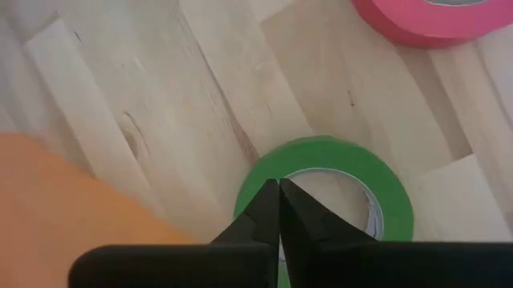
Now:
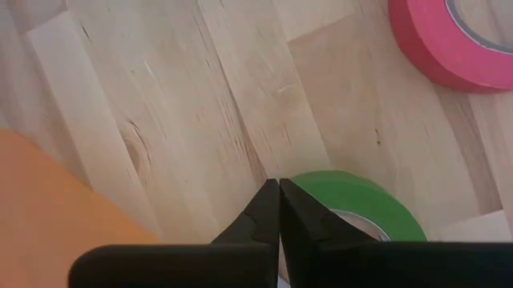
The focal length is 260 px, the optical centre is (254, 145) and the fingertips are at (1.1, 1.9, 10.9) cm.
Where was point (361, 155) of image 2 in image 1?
[338, 118]
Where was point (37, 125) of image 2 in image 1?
[41, 125]
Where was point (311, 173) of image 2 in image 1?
[295, 140]
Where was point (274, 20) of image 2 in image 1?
[244, 4]
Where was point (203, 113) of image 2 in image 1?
[190, 97]
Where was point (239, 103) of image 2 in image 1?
[221, 84]
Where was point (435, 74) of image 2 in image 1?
[393, 35]
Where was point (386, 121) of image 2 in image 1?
[356, 83]
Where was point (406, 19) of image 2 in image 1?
out of view
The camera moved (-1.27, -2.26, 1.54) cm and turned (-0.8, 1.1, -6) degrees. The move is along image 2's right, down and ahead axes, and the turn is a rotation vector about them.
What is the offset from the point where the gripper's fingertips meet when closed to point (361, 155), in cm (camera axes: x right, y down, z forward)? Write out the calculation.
Same point in image 1: (338, 118)
Lens distortion: small
With the camera's turn undone = (338, 118) rotated by (0.8, -1.1, 6) degrees = (335, 123)
Parallax in y = 123 - 155 = -32 px
Pixels from centre = 123 - 145 = -22 px
Depth = (focal length · move down - pixels from centre · move ahead) / parallax = (260 · (-2.26) - (-22) · 1.54) / (-32) = (-587.6 - (-33.88)) / (-32) = -553.72 / (-32) = 17.3 cm
Right of the camera = (x - centre x) · depth / focal length = (361 - 254) · 17.3 / 260 = 7.1 cm
Down from the camera = (y - centre y) · depth / focal length = (155 - 145) · 17.3 / 260 = 0.7 cm
From the fingertips = (right, down, depth) - fingertips = (7.1, 0.7, 17.3) - (1.1, 1.9, 10.9) = (6.0, -1.2, 6.4) cm
Would the fingertips close on that exact spot? no
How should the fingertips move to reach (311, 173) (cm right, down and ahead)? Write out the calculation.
Same point in image 1: (295, 140)
Lens distortion: small
With the camera's turn undone = (295, 140) rotated by (0.8, -1.1, 6) degrees = (290, 140)
Parallax in y = 140 - 173 = -33 px
Pixels from centre = 140 - 145 = -5 px
Depth = (focal length · move down - pixels from centre · move ahead) / parallax = (260 · (-2.26) - (-5) · 1.54) / (-33) = (-587.6 - (-7.7)) / (-33) = -579.9 / (-33) = 17.6 cm
Right of the camera = (x - centre x) · depth / focal length = (311 - 254) · 17.6 / 260 = 3.9 cm
Down from the camera = (y - centre y) · depth / focal length = (173 - 145) · 17.6 / 260 = 1.9 cm
From the fingertips = (right, down, depth) - fingertips = (3.9, 1.9, 17.6) - (1.1, 1.9, 10.9) = (2.8, 0.0, 6.7) cm
Would the fingertips close on that exact spot? no
